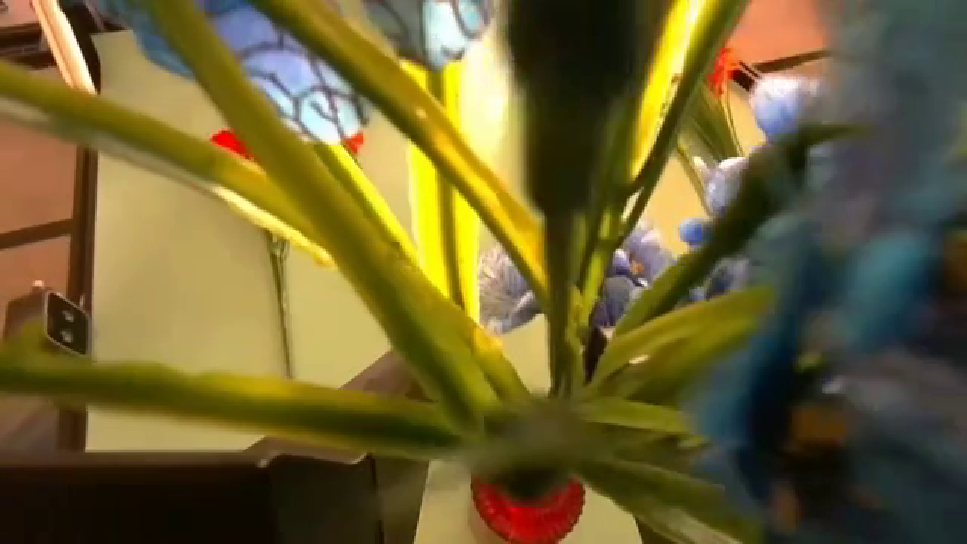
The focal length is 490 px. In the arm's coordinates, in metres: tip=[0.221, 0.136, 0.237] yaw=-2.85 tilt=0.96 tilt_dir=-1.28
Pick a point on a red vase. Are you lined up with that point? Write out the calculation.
Red vase: at (538, 522)
Spot straight below the gripper: (497, 515)
Error right in the picture ≈ 0.018 m
Error up in the picture ≈ -0.015 m
Picture right, in the arm's axes = (cos(yaw), sin(yaw)) = (cos(-2.85), sin(-2.85)) = (-0.958, -0.287)
Picture up, in the arm's axes = (-sin(yaw), cos(yaw)) = (0.287, -0.958)
Move = error right · picture right + error up · picture up = 0.018 · (-0.958, -0.287) + (-0.015) · (0.287, -0.958) = (-0.022, 0.009) m
Goal = tip + move = (0.221, 0.136) + (-0.022, 0.009) = (0.199, 0.145) m
Length of the move = √((-0.022)² + 0.009²) = 0.024 m
Lined up (within 0.02 m)? 0.024 ≥ 0.02, so no
